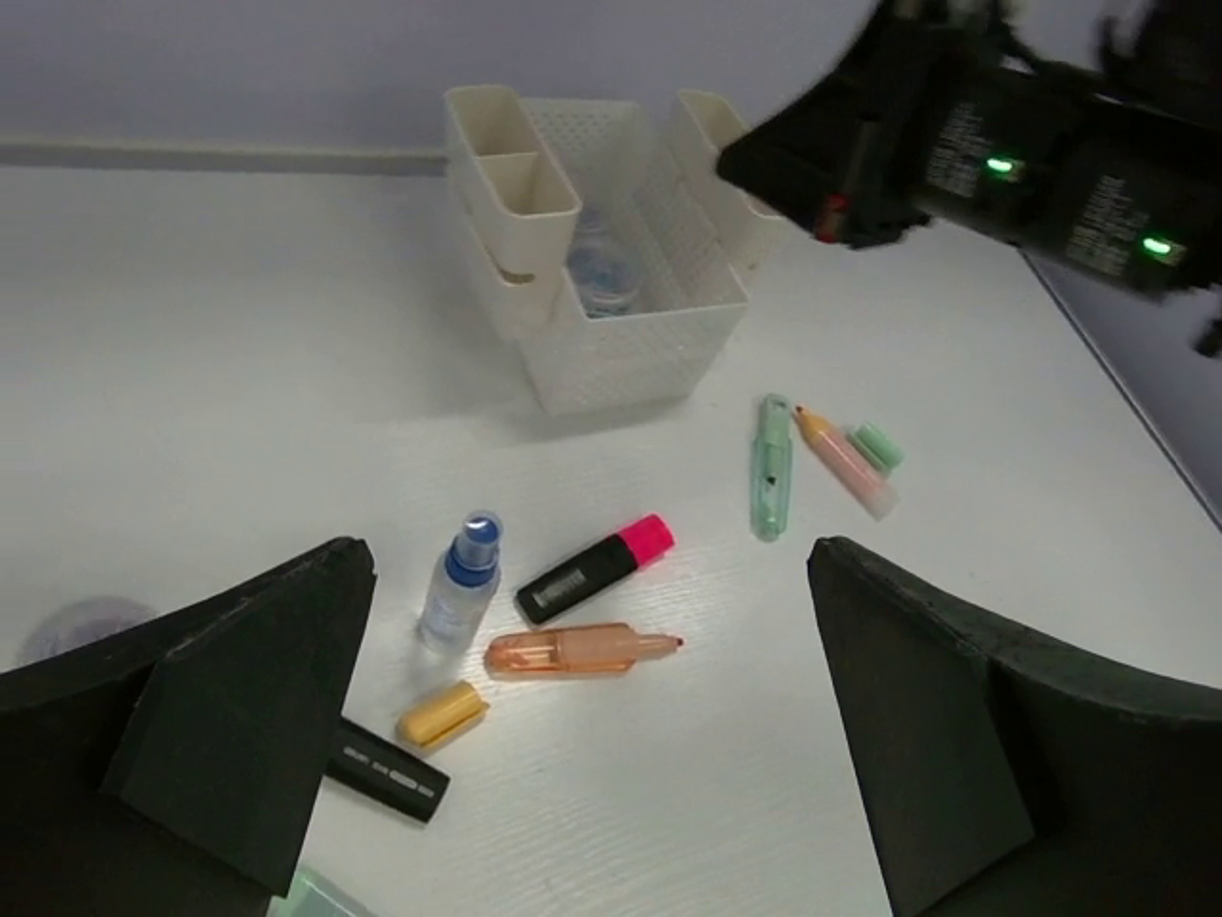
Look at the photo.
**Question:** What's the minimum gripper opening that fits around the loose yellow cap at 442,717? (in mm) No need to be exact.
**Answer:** 25

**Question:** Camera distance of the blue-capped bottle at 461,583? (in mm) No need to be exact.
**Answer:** 334

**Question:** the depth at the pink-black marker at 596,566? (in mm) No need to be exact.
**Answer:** 446

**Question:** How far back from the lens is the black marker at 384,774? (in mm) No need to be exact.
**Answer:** 356

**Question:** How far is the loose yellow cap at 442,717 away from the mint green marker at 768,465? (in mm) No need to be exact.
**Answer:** 285

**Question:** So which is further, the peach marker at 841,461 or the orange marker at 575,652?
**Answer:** peach marker

